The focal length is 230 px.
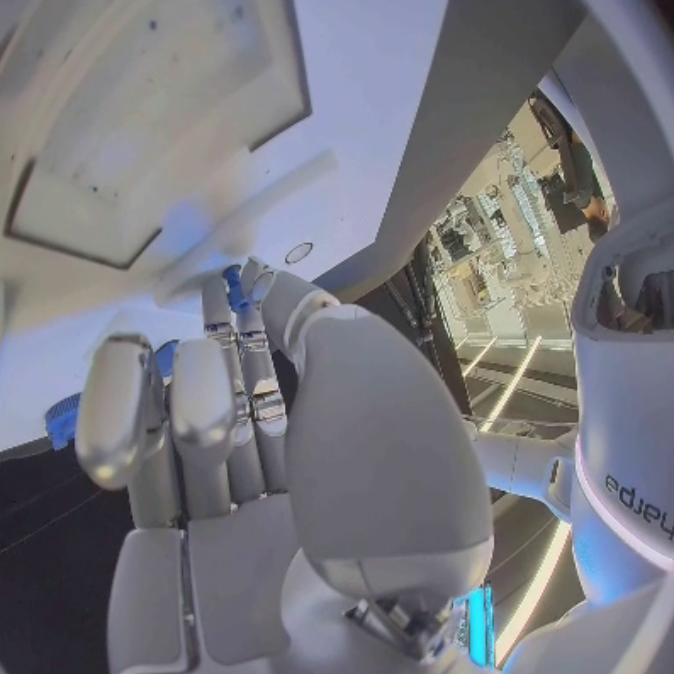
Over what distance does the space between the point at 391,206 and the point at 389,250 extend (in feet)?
0.52

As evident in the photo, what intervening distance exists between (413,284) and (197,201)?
737 mm

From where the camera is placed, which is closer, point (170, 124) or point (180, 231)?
point (170, 124)

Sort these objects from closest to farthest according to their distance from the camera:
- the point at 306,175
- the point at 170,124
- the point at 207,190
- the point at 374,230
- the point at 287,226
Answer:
1. the point at 170,124
2. the point at 207,190
3. the point at 306,175
4. the point at 287,226
5. the point at 374,230

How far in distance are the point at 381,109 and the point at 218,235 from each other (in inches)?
3.39

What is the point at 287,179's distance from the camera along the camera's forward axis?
0.09 meters

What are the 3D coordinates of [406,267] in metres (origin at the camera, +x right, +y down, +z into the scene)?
(0.233, -0.185, 0.740)

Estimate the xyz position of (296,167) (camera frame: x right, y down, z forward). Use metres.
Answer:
(-0.016, -0.059, 0.088)

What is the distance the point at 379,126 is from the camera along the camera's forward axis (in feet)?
0.31

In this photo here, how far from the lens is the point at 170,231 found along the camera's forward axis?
0.07 metres

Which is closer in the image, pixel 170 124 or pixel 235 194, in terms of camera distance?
pixel 170 124

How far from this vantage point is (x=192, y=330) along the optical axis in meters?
0.15

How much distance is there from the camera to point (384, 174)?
0.14 meters

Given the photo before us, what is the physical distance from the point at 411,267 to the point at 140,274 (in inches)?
29.69

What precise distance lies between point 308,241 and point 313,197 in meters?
0.04

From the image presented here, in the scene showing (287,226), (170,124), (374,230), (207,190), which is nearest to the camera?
(170,124)

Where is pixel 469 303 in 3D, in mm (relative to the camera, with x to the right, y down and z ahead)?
(1907, -404, 3025)

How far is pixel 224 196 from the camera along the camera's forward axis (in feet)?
0.24

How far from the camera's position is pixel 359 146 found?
10.0 centimetres

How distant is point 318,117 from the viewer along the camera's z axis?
0.07 metres

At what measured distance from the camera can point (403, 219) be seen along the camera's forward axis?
244mm

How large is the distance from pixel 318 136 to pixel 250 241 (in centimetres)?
5.6
